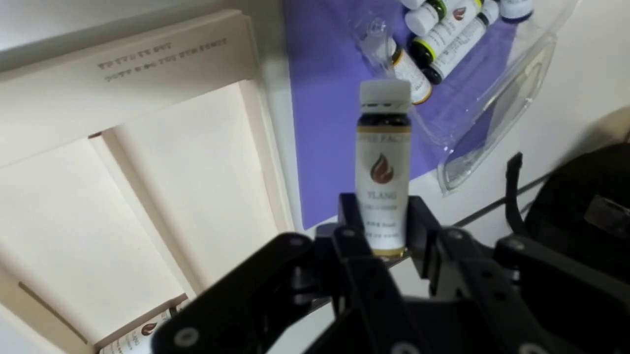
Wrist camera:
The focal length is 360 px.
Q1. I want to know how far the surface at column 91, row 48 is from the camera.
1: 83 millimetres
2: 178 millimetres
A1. 2

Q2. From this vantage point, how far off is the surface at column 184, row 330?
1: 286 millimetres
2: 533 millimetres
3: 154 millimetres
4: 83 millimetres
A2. 4

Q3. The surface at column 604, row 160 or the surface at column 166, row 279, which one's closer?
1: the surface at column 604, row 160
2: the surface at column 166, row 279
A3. 2

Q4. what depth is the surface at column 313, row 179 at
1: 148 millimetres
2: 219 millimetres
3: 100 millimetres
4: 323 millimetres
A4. 4

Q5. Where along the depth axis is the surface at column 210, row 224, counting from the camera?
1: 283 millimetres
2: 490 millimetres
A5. 1

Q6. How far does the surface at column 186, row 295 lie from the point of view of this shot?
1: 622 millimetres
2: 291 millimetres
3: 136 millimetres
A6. 2

